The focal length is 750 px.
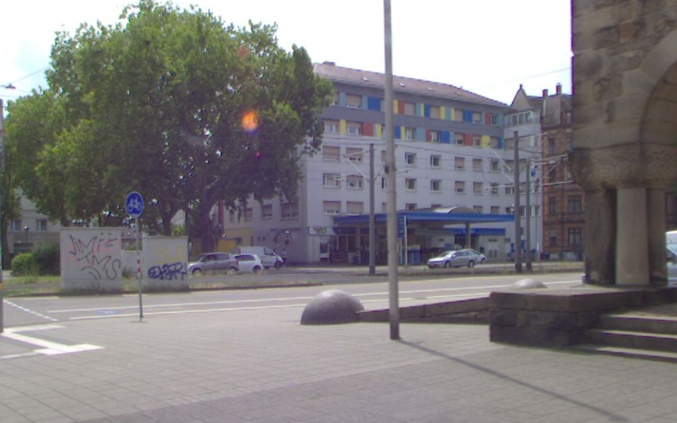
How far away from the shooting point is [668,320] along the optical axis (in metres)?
8.87

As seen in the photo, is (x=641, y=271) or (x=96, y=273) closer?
(x=641, y=271)

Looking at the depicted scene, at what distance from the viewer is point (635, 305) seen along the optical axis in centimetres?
995

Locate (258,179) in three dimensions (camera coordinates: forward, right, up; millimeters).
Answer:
(55879, -6153, 2302)

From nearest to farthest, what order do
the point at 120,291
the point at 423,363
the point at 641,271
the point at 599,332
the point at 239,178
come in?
the point at 423,363 → the point at 599,332 → the point at 641,271 → the point at 120,291 → the point at 239,178

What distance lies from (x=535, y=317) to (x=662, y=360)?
1.60 meters

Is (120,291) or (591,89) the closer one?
(591,89)

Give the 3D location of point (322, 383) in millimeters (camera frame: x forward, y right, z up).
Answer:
(7362, -177, -1649)

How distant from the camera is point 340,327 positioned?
1281 cm

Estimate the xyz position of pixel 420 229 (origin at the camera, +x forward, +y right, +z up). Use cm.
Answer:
(7793, 829, -189)

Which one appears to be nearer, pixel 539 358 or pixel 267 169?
pixel 539 358

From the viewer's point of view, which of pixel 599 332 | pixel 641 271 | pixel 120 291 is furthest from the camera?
pixel 120 291

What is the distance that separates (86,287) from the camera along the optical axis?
81.2ft

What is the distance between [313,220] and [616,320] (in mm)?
69241

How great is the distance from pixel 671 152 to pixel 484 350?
3.88 metres

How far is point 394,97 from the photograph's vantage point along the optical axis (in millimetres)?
10649

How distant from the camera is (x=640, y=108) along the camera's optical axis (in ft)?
34.2

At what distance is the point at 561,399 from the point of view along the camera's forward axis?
21.7 ft

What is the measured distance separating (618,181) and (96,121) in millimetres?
55650

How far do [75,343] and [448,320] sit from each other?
20.5ft

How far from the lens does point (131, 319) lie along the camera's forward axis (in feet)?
54.5

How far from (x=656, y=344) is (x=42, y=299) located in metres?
18.5

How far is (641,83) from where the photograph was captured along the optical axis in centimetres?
1040
